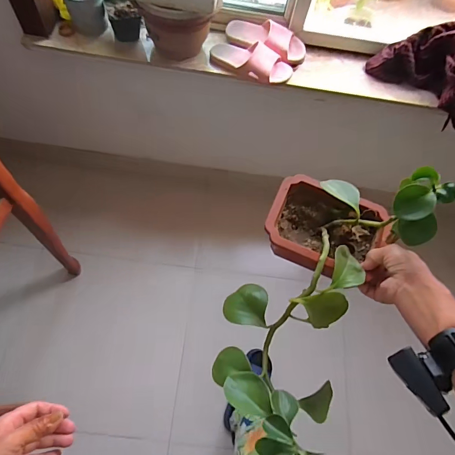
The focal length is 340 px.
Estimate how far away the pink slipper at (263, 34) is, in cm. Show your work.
Opposite edges: (228, 23), (306, 53)
True size across the view ≈ 24.8 cm
Size in pixels = √((306 - 228)² + (53 - 23)²) = 84 px
Distance from the camera = focal length · true size / size in pixels = 340 · 24.8 / 84 = 100.4 cm
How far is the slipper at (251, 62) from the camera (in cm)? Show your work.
Opposite edges: (212, 46), (292, 73)
True size across the view ≈ 24.4 cm
Size in pixels = √((292 - 212)² + (73 - 46)²) = 84 px
Distance from the camera = focal length · true size / size in pixels = 340 · 24.4 / 84 = 98.8 cm
